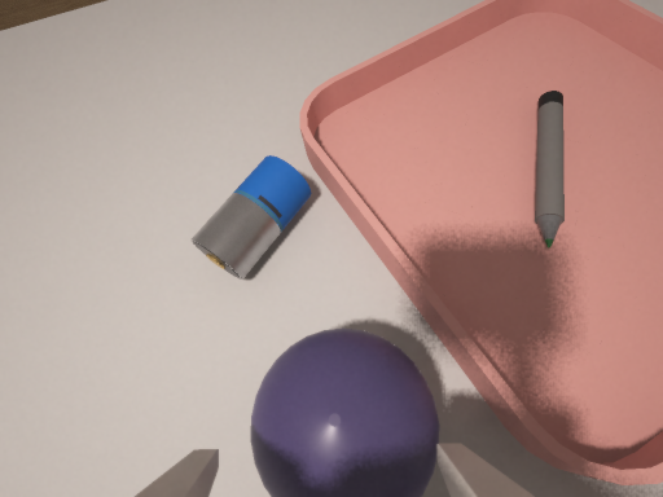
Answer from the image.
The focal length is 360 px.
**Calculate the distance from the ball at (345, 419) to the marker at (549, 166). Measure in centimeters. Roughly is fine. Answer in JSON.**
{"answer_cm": 17}

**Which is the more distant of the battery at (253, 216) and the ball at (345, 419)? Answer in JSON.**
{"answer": "battery"}

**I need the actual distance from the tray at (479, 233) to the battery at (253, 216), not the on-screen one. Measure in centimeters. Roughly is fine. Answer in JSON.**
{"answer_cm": 12}

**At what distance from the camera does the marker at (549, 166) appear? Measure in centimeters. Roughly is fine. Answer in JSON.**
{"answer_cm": 19}

